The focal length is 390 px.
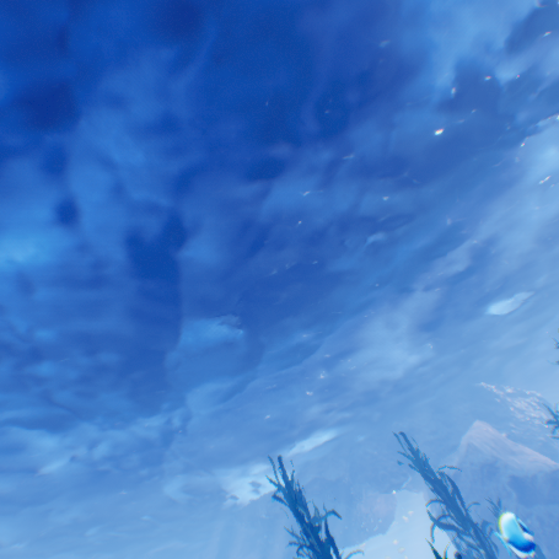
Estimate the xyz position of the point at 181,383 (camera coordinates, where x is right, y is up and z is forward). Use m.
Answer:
(-2.94, -3.18, 11.69)

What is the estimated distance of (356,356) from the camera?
552 inches

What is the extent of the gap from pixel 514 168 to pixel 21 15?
10636mm

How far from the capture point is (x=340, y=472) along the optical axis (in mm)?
18344

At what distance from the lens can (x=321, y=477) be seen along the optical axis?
18487mm

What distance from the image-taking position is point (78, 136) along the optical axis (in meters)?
6.68

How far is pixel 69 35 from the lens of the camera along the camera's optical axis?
5868 millimetres

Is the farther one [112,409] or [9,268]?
[112,409]

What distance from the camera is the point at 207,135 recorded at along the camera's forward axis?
7.32m

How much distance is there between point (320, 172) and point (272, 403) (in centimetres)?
896

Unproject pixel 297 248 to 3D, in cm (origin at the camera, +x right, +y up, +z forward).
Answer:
(47, 71, 973)

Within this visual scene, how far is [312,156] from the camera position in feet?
27.1

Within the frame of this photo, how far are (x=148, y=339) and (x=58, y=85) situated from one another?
585 cm

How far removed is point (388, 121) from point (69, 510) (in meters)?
17.0

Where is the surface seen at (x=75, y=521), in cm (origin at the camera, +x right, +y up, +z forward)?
(-821, -978, 1524)

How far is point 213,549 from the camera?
2221 cm

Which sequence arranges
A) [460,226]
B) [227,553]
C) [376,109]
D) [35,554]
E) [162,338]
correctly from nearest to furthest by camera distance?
[376,109]
[162,338]
[460,226]
[35,554]
[227,553]

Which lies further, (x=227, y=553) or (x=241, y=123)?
(x=227, y=553)

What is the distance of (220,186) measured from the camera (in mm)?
8018

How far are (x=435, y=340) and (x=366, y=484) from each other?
31.9 feet

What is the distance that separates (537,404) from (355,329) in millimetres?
12741

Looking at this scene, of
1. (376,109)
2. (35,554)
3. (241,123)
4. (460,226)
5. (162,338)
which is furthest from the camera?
(35,554)

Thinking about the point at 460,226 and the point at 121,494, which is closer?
the point at 460,226
